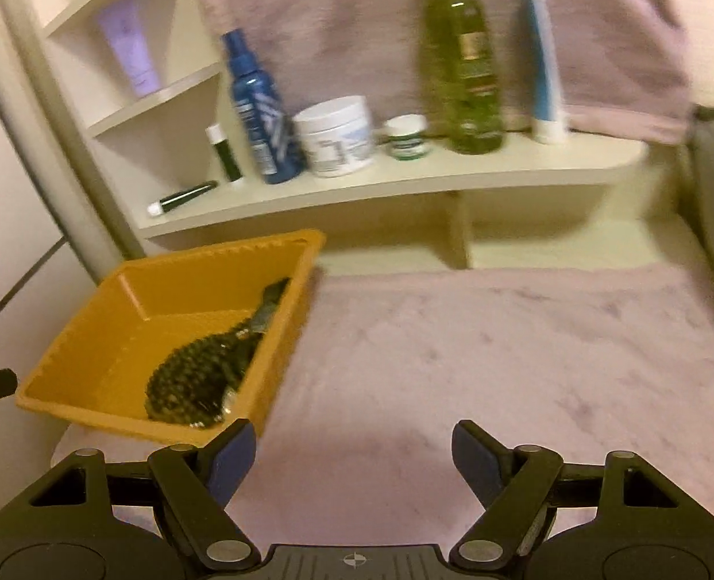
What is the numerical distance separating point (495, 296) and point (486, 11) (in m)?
0.239

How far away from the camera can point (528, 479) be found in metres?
0.074

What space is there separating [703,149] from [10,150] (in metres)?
0.814

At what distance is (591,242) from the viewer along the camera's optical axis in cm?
37.0

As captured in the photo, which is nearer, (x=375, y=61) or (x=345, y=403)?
(x=345, y=403)

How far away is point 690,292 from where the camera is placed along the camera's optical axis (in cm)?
28.1

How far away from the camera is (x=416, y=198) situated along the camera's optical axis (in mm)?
445

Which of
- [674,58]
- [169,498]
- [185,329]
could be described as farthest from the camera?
[185,329]

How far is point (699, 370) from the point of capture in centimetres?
22.9

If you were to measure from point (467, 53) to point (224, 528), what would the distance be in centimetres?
33.1

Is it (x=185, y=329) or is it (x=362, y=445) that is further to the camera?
(x=185, y=329)

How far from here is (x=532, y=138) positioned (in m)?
0.339

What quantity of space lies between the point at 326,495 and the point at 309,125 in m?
0.284

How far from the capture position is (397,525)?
219mm

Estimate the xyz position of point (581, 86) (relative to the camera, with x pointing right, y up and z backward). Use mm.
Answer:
(190, 177, -306)

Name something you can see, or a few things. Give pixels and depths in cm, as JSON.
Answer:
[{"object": "jewelry", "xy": [200, 381], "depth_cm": 31.4}, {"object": "blue bottle", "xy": [258, 105], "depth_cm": 35.3}, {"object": "blue-and-white tube", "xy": [545, 65], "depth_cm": 28.1}, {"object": "shelf", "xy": [413, 180], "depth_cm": 33.2}, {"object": "green spray bottle", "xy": [462, 60], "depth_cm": 28.9}, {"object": "smaller jar", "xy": [405, 138], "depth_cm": 34.9}]

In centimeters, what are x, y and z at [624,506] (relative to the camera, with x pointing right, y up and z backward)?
(4.8, -3.7, -5.9)

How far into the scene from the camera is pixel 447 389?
0.286 meters
